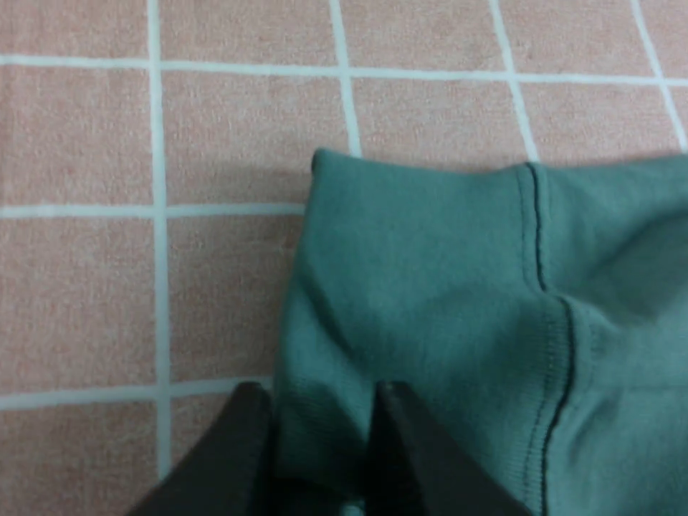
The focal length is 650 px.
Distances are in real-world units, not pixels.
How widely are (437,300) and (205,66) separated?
8.2 cm

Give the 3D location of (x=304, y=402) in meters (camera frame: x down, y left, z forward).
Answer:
(0.028, 0.008, 0.123)

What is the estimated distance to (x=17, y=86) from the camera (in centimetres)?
14.7

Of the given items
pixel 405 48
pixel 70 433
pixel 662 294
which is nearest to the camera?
pixel 70 433

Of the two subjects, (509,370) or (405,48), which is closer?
(509,370)

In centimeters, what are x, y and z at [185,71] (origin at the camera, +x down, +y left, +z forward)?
(-4.6, 3.9, 16.0)

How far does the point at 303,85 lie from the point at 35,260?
78mm

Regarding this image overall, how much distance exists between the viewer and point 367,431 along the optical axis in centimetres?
12.5

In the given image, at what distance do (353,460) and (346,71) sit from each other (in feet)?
0.332

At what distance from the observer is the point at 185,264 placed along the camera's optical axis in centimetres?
14.0

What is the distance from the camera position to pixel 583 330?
0.133 metres

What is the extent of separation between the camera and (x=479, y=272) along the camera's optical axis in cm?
14.5

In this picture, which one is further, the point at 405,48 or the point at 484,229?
the point at 405,48

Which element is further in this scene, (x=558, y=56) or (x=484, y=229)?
(x=558, y=56)

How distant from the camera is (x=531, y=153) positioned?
6.92 inches

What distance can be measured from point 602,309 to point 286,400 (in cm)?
7.1

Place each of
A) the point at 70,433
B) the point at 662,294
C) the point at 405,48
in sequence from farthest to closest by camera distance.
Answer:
the point at 405,48 → the point at 662,294 → the point at 70,433

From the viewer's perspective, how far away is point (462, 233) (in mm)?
148

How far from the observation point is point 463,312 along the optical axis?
0.139m

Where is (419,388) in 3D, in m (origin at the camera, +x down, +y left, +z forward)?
(0.026, -0.015, 0.131)

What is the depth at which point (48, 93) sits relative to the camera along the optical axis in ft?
0.485

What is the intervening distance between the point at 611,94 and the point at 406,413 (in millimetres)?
133
